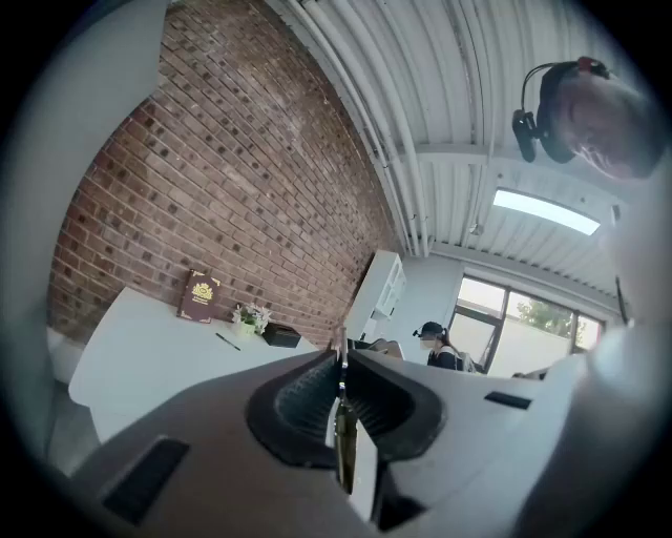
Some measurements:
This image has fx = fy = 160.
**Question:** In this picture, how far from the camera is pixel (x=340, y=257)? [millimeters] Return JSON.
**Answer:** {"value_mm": 1457}

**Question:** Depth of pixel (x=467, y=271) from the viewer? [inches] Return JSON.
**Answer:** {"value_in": 96.3}

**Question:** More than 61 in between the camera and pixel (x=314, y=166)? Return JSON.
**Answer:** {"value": false}

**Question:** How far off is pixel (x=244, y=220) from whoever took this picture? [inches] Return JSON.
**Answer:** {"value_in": 29.3}

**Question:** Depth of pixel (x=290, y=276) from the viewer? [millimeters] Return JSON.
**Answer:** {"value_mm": 1075}

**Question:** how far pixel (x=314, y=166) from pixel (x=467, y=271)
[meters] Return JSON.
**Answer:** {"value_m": 3.046}

